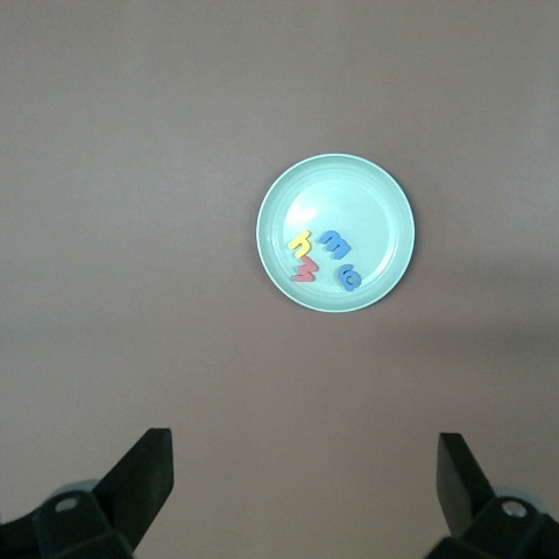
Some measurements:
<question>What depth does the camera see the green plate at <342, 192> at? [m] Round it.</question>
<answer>Around 0.58 meters.</answer>
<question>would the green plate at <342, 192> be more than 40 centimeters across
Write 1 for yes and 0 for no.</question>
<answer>0</answer>
